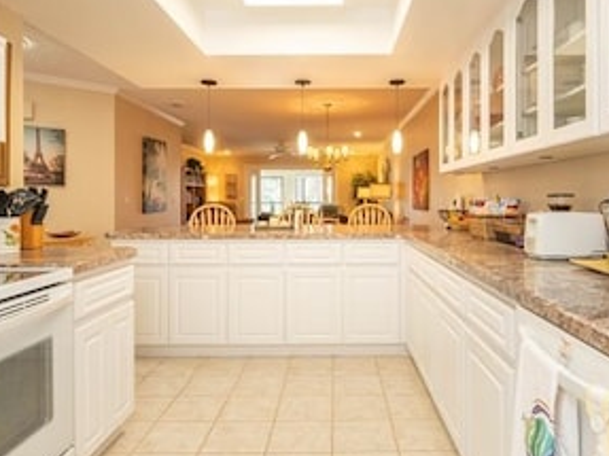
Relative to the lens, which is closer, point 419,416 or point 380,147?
point 419,416

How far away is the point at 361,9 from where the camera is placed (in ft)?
11.2

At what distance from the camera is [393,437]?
8.17 ft

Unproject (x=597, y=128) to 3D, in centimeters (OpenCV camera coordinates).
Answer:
(96, -33, 161)

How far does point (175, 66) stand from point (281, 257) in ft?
5.30

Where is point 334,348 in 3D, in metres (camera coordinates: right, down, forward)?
(0.24, 0.86, 3.81)

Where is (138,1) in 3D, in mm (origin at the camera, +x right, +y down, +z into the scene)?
(-812, -1148, 2676)

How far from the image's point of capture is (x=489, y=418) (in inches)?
66.5

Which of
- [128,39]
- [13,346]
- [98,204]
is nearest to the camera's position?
[13,346]

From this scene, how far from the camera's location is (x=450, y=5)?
2.60 m

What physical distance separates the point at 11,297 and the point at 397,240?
8.52 ft

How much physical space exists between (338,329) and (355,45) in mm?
1993

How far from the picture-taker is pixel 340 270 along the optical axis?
3.78m

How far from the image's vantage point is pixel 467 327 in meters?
1.98

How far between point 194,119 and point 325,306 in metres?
4.60

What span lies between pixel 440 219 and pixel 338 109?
220cm

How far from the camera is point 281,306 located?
12.4 feet

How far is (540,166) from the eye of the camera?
289 cm

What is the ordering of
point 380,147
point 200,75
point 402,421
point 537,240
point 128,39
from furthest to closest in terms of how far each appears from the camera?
1. point 380,147
2. point 200,75
3. point 128,39
4. point 402,421
5. point 537,240

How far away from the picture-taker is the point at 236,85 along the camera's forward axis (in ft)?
14.9

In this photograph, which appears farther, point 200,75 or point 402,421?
point 200,75

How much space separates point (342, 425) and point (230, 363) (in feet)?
4.25

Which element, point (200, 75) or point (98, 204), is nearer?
point (200, 75)
